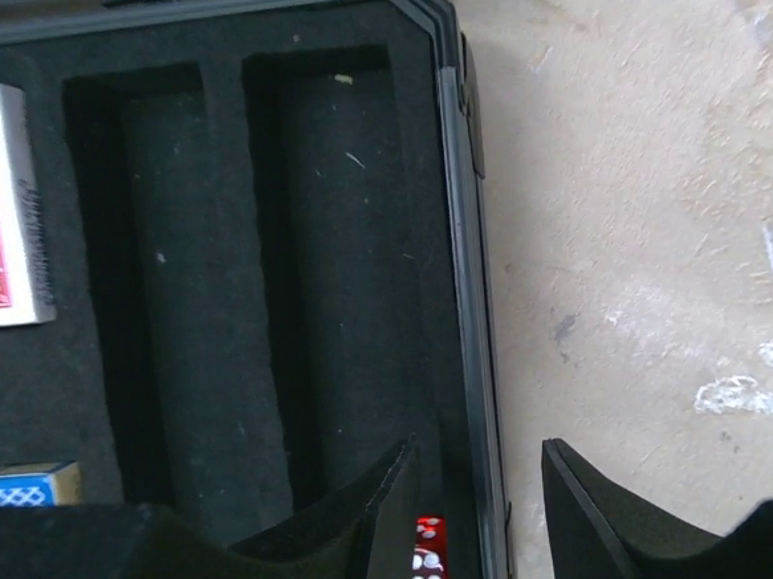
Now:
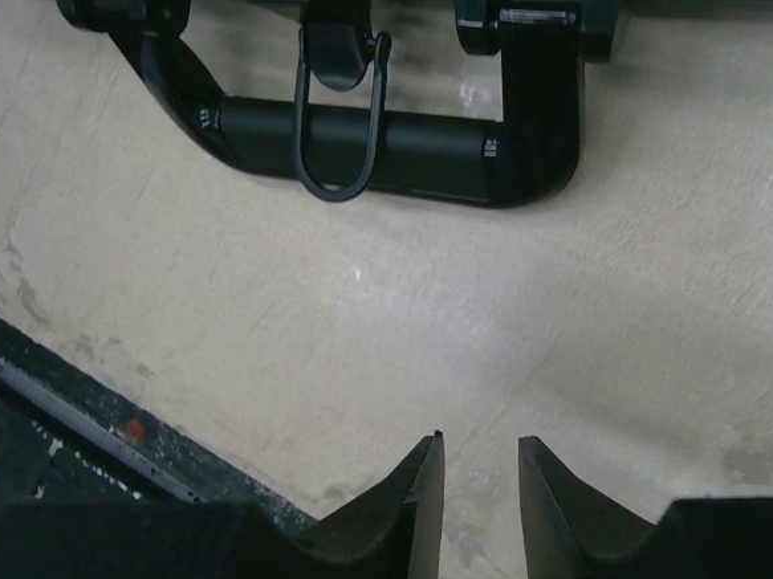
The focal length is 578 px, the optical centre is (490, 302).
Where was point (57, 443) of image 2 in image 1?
out of view
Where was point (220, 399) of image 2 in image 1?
out of view
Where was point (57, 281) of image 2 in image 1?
out of view
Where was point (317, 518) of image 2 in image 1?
on the gripper
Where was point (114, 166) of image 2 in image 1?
out of view
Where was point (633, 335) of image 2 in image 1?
out of view
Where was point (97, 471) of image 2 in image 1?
out of view
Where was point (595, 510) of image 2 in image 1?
on the gripper
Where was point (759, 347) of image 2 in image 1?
out of view
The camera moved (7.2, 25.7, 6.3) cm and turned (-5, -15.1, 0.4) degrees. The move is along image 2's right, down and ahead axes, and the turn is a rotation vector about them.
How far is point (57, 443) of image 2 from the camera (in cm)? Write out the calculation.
Same point in image 1: out of view, so can't triangulate
Depth by eye ≈ 27.1 cm
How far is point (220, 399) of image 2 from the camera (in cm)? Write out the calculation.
Same point in image 1: out of view, so can't triangulate
Depth by eye ≈ 23.5 cm
